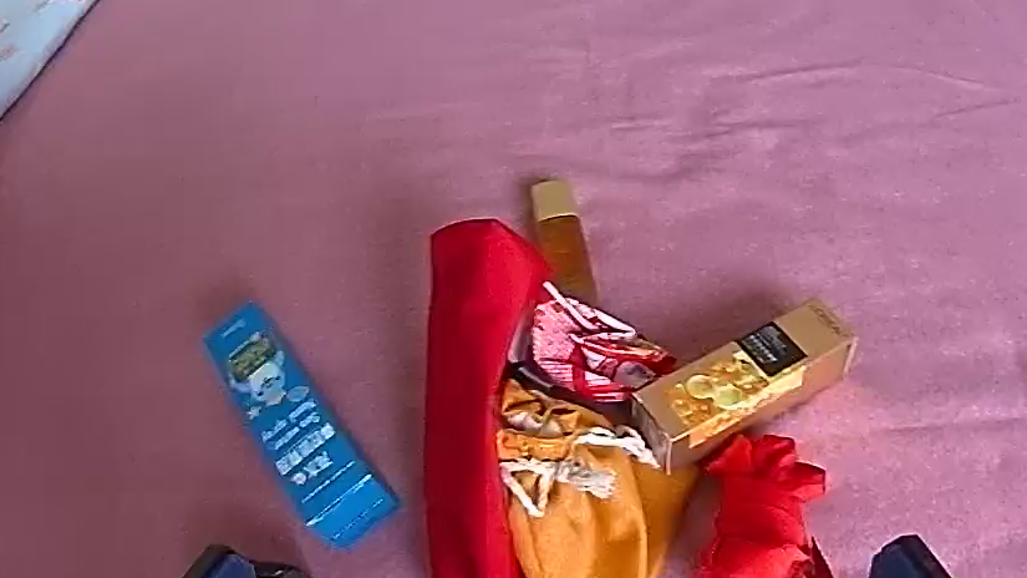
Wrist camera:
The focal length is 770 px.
toward the light blue cushion at x=16, y=29, the camera-relative depth direction for the gold box at x=745, y=390: farther
In this shot, the vertical image direction of the light blue cushion at x=16, y=29 with respect to the gold box at x=745, y=390 is up.
Since the gold box at x=745, y=390 won't move, the red pouch at x=471, y=409 must go to the right in the image to meet it.
